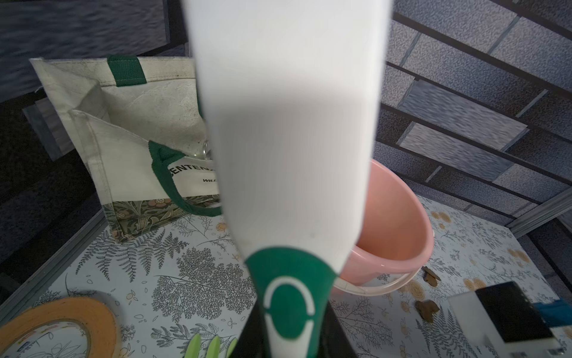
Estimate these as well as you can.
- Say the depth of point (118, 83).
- Around 27.6 cm.
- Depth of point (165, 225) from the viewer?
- Approximately 37.0 cm.
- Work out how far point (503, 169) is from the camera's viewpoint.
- About 63.9 cm from the camera.
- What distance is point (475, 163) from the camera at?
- It's roughly 64.0 cm from the lens.
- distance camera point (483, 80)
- Looks like 50.4 cm.
